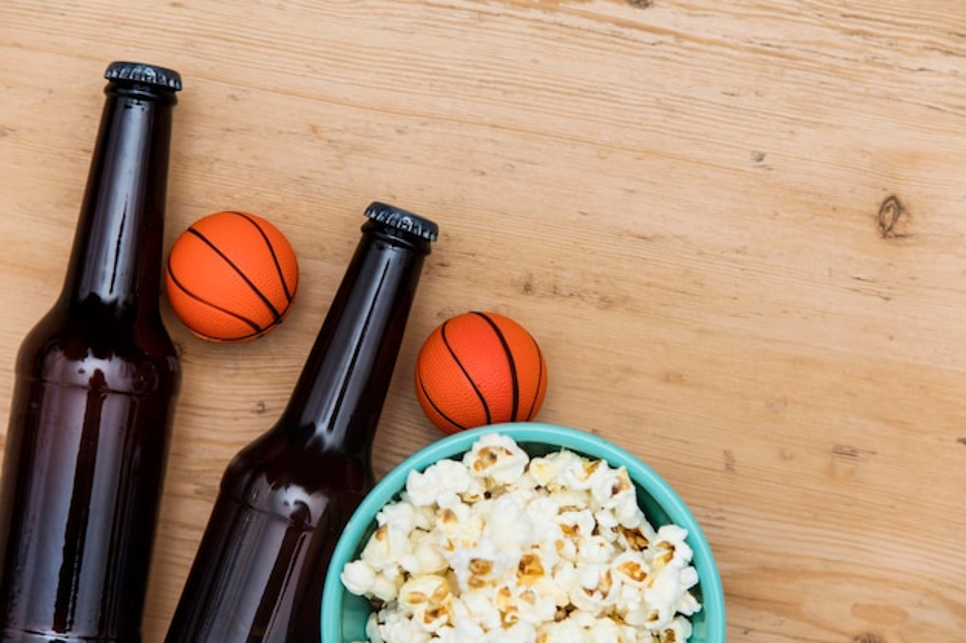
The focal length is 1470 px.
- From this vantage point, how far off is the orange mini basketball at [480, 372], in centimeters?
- about 57.4 centimeters
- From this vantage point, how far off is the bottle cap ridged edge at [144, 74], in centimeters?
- about 58.1 centimeters
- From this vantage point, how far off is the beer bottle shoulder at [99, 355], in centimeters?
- about 58.4 centimeters
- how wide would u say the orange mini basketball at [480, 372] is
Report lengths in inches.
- about 2.0 inches
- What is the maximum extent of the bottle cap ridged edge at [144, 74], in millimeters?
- about 29 millimeters
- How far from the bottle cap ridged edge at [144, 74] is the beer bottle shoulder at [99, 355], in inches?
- about 4.4 inches
